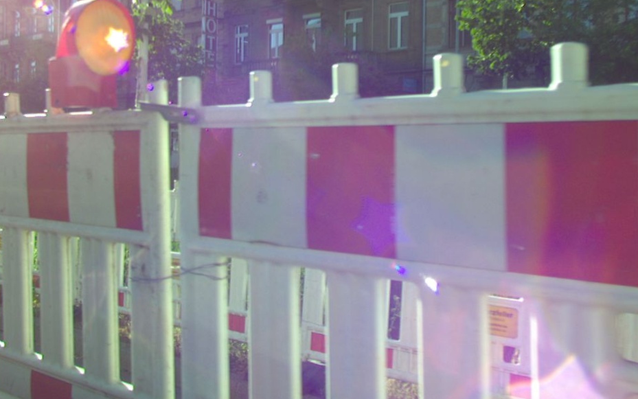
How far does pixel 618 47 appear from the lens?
2191cm

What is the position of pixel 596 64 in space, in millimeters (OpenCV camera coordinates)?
(8375, -4089, 22208)

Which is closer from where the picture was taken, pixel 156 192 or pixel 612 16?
pixel 156 192

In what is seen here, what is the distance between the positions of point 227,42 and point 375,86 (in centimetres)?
1210

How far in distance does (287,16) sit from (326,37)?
7.53 meters

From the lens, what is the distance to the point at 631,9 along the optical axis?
73.0 feet

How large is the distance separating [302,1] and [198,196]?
62.2 feet

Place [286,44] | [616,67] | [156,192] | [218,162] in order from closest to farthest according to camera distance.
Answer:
1. [156,192]
2. [616,67]
3. [286,44]
4. [218,162]

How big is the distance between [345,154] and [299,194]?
8.22 metres

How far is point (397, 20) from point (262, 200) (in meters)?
18.7

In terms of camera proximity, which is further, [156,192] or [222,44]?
[222,44]

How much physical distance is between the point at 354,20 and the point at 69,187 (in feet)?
54.3

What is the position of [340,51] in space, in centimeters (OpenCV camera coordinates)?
(83, -587, 2809)

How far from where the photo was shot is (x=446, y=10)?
3032 centimetres

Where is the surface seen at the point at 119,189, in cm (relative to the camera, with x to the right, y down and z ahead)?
(-548, -23, 1825)

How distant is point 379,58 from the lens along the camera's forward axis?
32059 millimetres

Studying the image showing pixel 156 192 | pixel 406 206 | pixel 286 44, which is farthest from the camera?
pixel 286 44

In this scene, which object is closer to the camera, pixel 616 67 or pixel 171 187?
pixel 171 187

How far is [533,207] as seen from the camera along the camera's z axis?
1276 centimetres

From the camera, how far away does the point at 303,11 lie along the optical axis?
34149 millimetres

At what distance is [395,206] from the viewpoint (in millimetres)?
13861

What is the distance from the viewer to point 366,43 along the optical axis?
106 ft

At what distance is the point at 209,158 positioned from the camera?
41.0 metres
